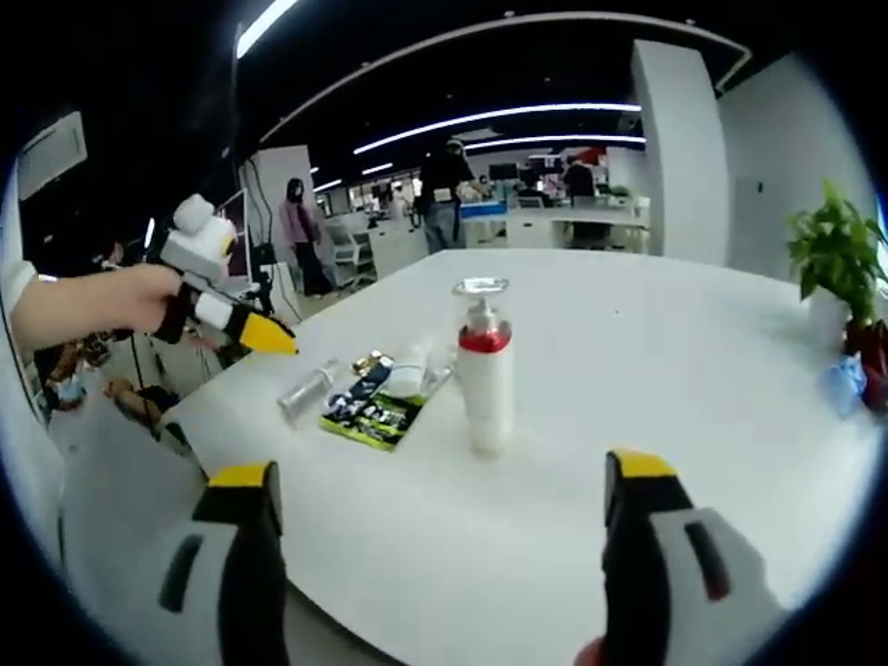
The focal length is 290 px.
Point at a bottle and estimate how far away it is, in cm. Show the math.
Pixel: (486, 375)
Opposite edges: (456, 368), (512, 366)
Size in the image = sqrt((512 - 456)**2 + (368 - 366)**2) = 56 px
Real size ~ 4.5 cm
Distance from the camera = focal length * real size / size in the image = 290 * 4.5 / 56 = 23.3 cm
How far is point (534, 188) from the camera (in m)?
3.945
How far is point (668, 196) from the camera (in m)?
1.678
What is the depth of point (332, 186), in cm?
477.3
